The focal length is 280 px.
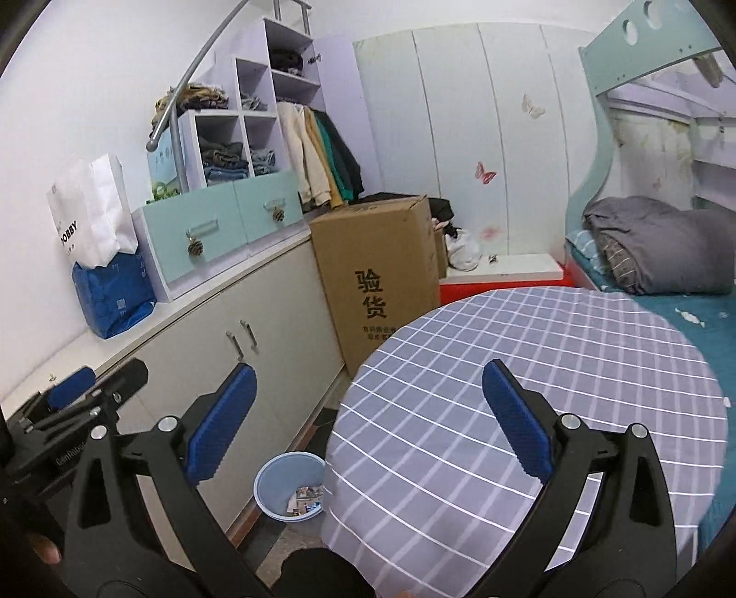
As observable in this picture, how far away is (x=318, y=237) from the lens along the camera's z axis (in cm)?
113.9

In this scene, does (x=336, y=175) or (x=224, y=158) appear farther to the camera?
(x=336, y=175)

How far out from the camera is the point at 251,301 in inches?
34.44

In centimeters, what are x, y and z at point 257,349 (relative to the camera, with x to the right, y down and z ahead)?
(-37.6, 21.6, 88.7)

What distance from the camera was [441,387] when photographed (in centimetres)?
34.1

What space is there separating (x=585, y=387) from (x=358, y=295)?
992 mm

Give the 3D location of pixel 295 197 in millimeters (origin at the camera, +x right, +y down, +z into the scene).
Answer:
(-334, -401, 1212)

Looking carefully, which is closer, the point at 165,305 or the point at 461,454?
the point at 461,454

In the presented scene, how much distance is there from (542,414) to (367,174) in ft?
5.523

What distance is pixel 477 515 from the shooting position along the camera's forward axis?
17.1 cm

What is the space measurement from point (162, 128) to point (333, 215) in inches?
30.13

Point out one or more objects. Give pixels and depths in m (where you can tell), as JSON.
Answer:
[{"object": "grey blanket", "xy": [658, 244]}, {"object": "tall cardboard box", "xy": [376, 276], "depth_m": 1.128}, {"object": "white cabinets", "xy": [257, 340], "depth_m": 0.888}]

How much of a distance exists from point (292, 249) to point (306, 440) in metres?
0.817

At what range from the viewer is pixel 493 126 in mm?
1303

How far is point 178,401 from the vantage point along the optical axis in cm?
58.1

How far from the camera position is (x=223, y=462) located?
0.679m

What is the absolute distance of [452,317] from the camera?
490 millimetres
